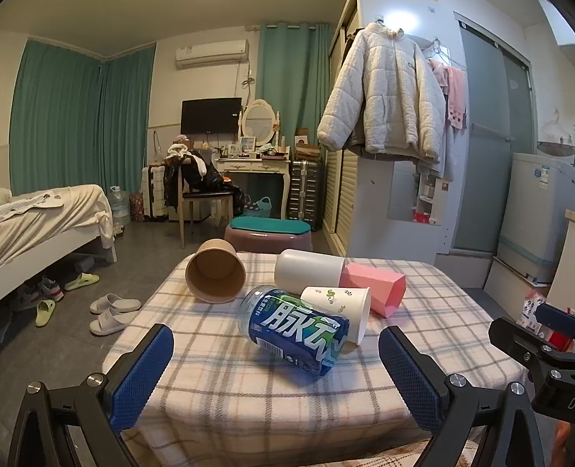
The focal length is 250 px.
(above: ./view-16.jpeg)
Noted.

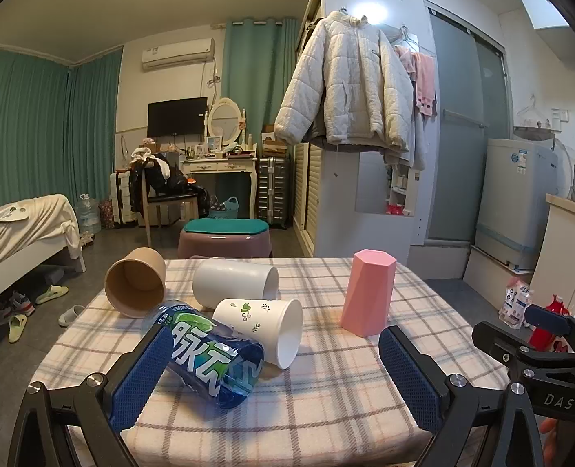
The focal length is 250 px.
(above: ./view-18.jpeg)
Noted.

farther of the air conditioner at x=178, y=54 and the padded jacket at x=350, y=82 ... the air conditioner
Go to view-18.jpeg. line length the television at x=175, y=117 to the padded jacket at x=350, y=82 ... 2.24 m
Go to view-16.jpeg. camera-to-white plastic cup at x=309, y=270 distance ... 0.36 m
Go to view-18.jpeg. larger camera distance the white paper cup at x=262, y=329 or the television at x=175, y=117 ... the television
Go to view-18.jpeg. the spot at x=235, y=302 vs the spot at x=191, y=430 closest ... the spot at x=191, y=430
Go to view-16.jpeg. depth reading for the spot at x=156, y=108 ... 2.67 m
